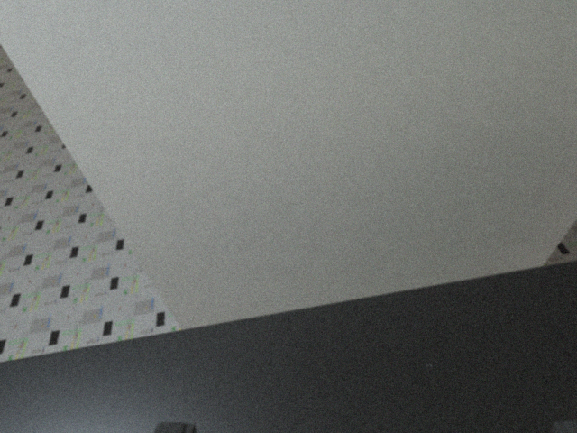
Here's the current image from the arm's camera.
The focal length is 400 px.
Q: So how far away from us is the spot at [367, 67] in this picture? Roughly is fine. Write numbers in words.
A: fifty centimetres
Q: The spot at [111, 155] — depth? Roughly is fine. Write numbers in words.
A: fifty-four centimetres
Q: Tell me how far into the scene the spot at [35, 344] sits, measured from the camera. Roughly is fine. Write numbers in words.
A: one hundred twenty-nine centimetres
